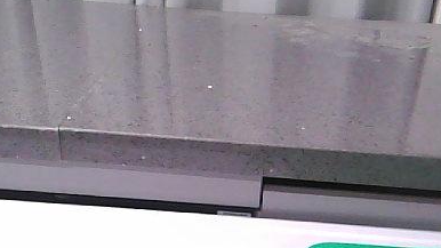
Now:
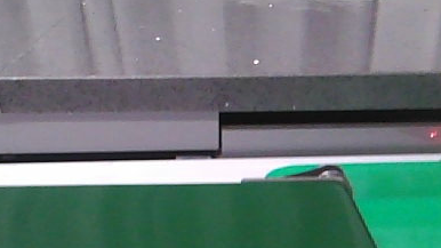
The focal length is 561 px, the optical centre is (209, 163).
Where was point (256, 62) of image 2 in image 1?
[302, 128]
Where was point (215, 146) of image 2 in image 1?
[256, 205]
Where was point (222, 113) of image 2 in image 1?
[265, 177]
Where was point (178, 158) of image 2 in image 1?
[219, 213]
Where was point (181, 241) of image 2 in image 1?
out of view
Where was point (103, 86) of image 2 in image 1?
[156, 144]
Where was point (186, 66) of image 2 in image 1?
[236, 128]
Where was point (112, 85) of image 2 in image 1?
[165, 144]
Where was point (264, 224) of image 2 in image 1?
out of view
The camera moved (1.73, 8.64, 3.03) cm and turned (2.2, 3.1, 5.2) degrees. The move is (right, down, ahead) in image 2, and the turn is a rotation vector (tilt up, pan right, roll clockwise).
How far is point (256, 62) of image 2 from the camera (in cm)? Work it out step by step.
Same point in image 1: (302, 128)
Lens distortion: small
With the camera's turn undone = (302, 128) rotated by (-2.2, -3.1, -5.2) degrees = (268, 143)
Shift in y = 143 - 62 = 81 px
Pixels from centre = 143 - 163 = -20 px
Depth = (focal length * move down - pixels from centre * move ahead) / shift = (561 * 8.64 - (-20) * 3.03) / 81 = (4847.04 - (-60.6)) / 81 = 4907.64 / 81 = 60.6 cm
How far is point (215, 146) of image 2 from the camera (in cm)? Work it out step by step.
Same point in image 1: (256, 205)
Lens distortion: small
With the camera's turn undone = (256, 205) rotated by (-2.2, -3.1, -5.2) degrees = (230, 223)
Shift in y = 223 - 146 = 77 px
Pixels from centre = 223 - 163 = 60 px
Depth = (focal length * move down - pixels from centre * move ahead) / shift = (561 * 8.64 - 60 * 3.03) / 77 = (4847.04 - 181.8) / 77 = 4665.24 / 77 = 60.6 cm
